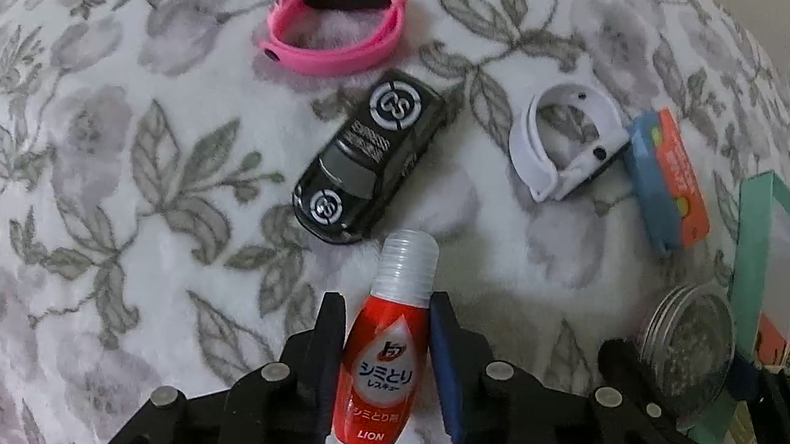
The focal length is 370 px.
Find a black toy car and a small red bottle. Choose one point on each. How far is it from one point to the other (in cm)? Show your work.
Black toy car: pixel (368, 167), depth ≈ 12.3 cm
Small red bottle: pixel (383, 364), depth ≈ 10.5 cm
Difference in the image plane ≈ 6.1 cm
Depth difference = 12.3 − 10.5 = 1.8 cm
Total distance = √(difference in the image plane² + depth difference²) = √(6.1² + 1.8²) = 6.4 cm
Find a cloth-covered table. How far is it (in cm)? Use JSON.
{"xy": [104, 133], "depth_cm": 14.3}
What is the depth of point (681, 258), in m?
0.15
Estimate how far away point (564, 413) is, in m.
0.06
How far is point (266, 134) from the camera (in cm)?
14.9
